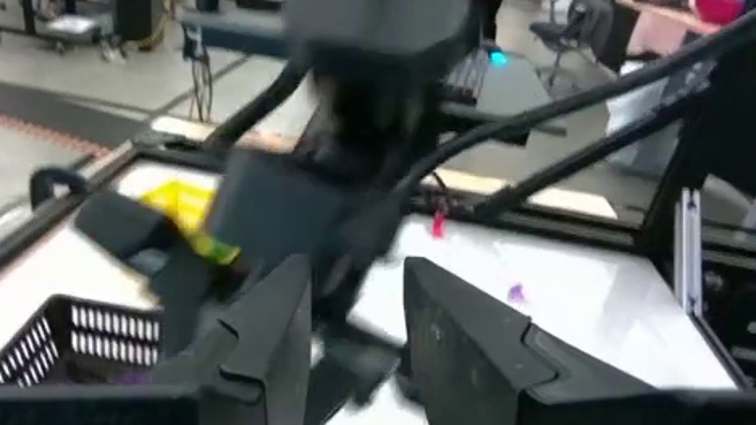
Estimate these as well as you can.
* **the black basket at pixel 86,343 fingertip range:** 38.6 centimeters
